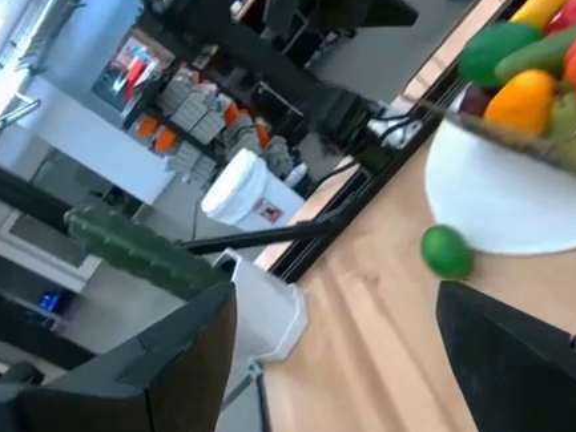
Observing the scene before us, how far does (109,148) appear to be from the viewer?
18.266ft

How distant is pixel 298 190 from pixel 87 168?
12.633 feet

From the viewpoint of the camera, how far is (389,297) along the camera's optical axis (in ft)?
1.748

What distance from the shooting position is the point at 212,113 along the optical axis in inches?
103.04

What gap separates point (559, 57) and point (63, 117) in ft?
19.440

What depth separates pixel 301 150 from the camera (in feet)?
11.294

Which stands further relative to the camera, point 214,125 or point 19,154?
point 19,154

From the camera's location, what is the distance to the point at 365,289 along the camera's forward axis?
579mm

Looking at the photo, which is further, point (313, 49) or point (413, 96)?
point (313, 49)

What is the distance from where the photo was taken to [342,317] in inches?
23.03

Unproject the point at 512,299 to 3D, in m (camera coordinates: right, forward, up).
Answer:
(0.212, 0.399, -0.079)

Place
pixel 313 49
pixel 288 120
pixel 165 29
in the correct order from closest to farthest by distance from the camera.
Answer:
pixel 165 29 < pixel 288 120 < pixel 313 49

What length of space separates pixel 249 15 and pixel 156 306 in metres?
2.762

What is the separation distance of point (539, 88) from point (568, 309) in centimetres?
19.0

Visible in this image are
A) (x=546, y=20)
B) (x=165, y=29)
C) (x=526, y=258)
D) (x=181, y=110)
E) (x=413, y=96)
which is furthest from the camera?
(x=181, y=110)

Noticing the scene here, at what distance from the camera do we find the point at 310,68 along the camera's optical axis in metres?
4.405

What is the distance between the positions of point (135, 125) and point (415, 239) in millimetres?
2333

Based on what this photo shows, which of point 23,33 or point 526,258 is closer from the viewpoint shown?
point 526,258

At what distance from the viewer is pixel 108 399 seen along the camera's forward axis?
48 millimetres

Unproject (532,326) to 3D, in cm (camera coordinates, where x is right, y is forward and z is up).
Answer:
(4.4, 7.6, -2.0)

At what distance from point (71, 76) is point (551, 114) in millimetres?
5677

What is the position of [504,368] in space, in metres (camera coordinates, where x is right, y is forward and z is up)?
(0.039, 0.076, -0.028)

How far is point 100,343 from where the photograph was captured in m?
4.466
